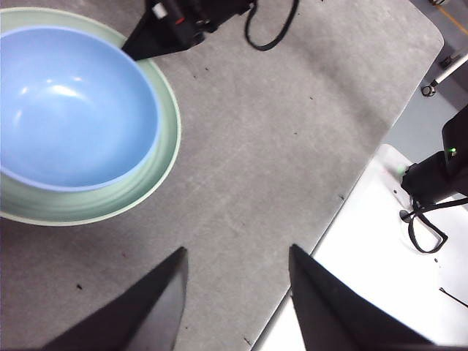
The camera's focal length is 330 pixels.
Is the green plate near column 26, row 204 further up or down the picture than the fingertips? up
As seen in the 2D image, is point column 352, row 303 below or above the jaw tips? below
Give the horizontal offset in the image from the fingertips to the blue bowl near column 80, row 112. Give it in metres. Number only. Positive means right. -0.149
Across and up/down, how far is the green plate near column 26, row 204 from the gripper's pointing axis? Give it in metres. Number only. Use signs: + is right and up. (-0.166, -0.041)
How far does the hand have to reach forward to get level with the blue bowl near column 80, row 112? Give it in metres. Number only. 0.207
